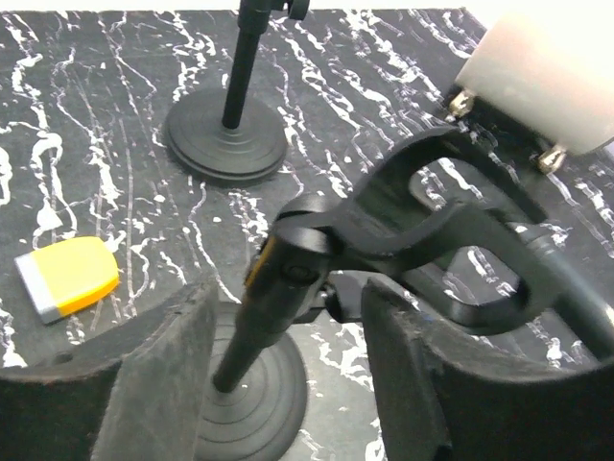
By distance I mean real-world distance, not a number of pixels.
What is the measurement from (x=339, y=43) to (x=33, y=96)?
357 mm

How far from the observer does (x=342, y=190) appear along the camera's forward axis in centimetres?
39.4

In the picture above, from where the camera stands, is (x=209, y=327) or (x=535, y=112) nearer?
(x=209, y=327)

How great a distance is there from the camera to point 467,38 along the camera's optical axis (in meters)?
0.66

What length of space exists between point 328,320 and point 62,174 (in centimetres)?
23.4

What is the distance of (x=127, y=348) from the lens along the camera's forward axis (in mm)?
80

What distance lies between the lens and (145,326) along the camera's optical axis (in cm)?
9.3

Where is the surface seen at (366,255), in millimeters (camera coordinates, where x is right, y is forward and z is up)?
(15, 105, -6)

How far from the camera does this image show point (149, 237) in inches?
12.10

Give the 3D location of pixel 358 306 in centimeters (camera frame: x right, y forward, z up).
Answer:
(1.9, 15.7, -2.9)

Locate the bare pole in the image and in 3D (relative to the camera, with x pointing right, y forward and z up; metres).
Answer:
(241, 86), at (-0.053, 0.331, 0.115)

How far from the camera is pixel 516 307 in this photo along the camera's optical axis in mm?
109

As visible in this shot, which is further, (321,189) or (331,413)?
(321,189)

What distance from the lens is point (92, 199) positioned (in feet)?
1.02

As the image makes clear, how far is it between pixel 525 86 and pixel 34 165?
0.47 meters

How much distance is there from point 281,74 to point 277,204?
18.4 cm

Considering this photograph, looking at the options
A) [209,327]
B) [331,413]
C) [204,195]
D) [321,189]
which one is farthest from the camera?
[321,189]

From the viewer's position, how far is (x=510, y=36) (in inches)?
16.10
